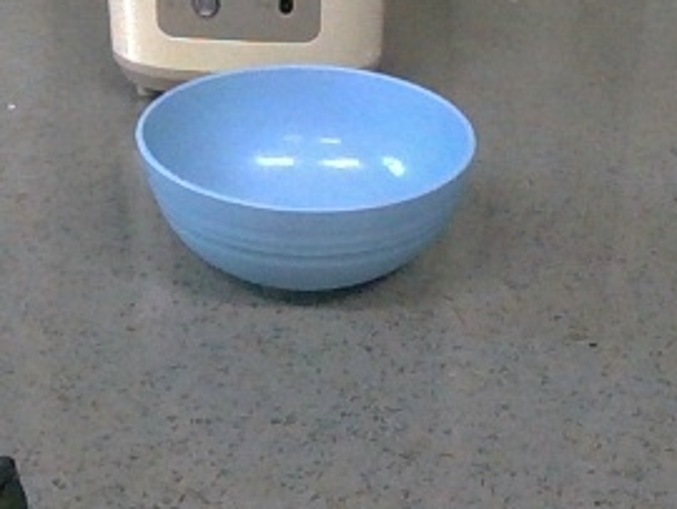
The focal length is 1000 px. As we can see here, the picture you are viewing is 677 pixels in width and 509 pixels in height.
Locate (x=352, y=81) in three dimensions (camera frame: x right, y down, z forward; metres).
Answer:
(0.006, -0.078, 0.457)

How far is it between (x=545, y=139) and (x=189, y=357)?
265 mm

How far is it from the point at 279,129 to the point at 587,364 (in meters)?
0.181

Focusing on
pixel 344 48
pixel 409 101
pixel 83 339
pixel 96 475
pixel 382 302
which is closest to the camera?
pixel 96 475

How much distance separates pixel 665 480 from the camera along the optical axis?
1.034 feet

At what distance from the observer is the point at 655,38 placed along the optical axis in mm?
707

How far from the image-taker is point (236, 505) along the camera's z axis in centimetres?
29.9

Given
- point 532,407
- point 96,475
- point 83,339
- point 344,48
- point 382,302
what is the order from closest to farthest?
point 96,475, point 532,407, point 83,339, point 382,302, point 344,48

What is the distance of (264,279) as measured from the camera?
378 mm

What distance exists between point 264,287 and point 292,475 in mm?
112

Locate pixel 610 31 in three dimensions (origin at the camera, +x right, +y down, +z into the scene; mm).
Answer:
(195, -159, 720)

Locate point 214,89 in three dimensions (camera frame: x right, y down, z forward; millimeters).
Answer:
(-55, -73, 444)

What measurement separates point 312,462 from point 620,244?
7.90 inches

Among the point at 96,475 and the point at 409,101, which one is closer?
the point at 96,475

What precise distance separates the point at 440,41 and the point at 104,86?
0.232m

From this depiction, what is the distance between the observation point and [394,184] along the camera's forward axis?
1.483 ft

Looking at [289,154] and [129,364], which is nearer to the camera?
[129,364]

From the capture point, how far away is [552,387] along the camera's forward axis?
0.355 metres

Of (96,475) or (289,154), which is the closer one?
(96,475)

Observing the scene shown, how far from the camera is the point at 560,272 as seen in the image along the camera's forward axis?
0.424 meters

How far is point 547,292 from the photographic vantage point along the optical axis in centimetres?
41.0

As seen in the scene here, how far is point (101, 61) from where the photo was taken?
623 mm

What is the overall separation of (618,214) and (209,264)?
194 mm
